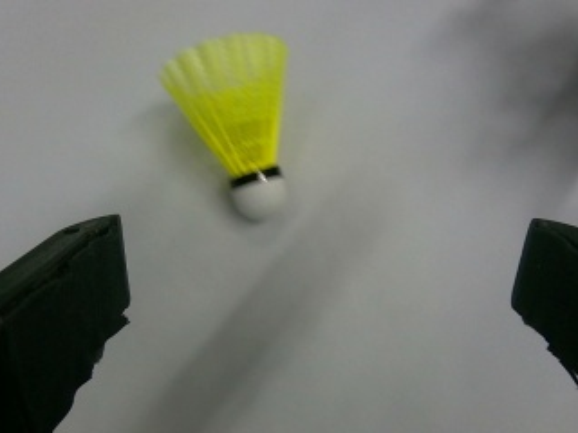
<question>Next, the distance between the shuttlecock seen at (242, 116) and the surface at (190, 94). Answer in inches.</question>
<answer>~1.0 inches</answer>
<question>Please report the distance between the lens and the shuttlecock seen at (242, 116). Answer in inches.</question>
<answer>~7.1 inches</answer>
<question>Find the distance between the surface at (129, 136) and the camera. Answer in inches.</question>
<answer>~8.3 inches</answer>
